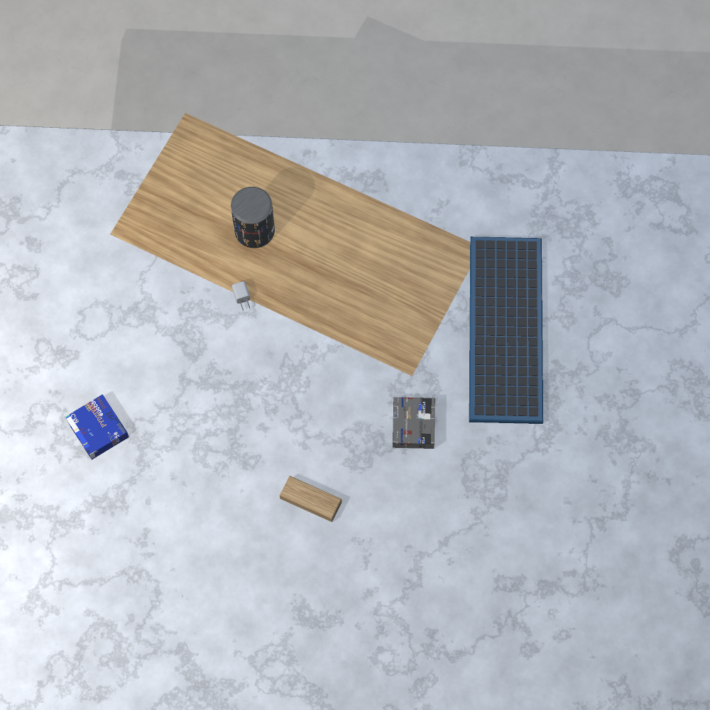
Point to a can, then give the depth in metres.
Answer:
[253,217], 3.420 metres

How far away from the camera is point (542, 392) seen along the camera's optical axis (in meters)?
3.39

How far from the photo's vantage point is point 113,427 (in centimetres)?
336.0

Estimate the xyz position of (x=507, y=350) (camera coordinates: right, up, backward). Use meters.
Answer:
(0.271, 0.008, -3.420)

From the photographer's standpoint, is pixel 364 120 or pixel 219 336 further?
pixel 364 120

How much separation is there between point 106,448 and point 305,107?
126.7 centimetres

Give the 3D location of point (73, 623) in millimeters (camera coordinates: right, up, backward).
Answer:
(-477, -456, -3256)

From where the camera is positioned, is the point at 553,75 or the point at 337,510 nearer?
the point at 337,510

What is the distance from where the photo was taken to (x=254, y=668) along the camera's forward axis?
3.22 metres

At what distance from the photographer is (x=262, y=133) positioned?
170.41 inches

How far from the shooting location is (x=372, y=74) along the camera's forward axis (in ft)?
14.38

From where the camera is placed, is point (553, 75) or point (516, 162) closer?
point (516, 162)

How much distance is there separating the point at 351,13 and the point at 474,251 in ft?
3.75

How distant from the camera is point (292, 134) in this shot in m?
4.33

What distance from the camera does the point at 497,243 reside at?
350.0cm

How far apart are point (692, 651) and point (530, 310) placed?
0.67 metres

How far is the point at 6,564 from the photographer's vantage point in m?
3.30

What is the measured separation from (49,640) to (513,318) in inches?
39.00

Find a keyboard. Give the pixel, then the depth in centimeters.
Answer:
(505, 330), 343.8 centimeters
